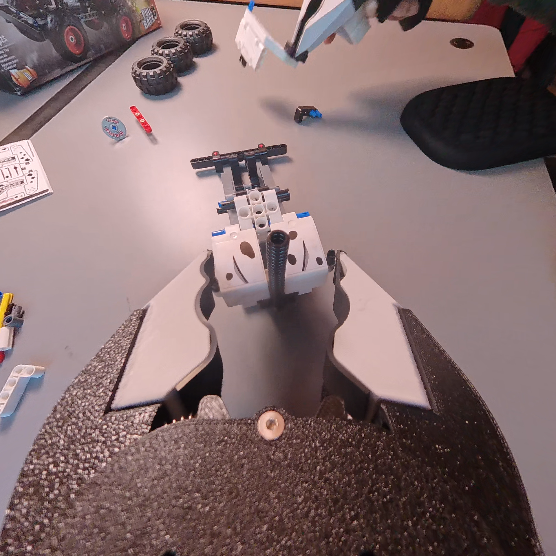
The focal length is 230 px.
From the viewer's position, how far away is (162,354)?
0.07m

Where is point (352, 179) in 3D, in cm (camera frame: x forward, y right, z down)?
(24.5, 7.8, -10.4)

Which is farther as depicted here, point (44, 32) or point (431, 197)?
point (44, 32)

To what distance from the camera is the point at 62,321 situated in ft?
0.59

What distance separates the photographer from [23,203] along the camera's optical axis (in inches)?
9.15

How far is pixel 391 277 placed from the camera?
19.5 cm

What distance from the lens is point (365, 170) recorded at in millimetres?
251

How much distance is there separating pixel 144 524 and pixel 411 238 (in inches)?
9.35

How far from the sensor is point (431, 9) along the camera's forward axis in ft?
1.32

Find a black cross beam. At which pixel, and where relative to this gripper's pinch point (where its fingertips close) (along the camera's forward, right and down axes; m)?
(239, 155), offset (0.092, -0.041, -0.115)

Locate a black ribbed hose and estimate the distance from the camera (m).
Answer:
[276, 264], 0.104 m

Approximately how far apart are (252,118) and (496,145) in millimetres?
267

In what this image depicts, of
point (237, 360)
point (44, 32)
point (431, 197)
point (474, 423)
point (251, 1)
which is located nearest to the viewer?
point (474, 423)

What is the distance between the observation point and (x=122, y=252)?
0.21m

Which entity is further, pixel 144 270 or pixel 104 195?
pixel 104 195

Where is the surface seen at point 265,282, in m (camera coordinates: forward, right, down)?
(0.121, -0.006, 0.002)

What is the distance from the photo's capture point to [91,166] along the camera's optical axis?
0.26 m

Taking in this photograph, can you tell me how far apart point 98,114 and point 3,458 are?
362 mm

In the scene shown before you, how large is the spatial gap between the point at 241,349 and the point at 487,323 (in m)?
0.19

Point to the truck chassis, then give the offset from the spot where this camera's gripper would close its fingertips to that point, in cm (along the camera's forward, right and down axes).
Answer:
[255,216], offset (-2.2, -1.2, -2.0)

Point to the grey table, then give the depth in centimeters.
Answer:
(391, 240), 21.1 centimeters
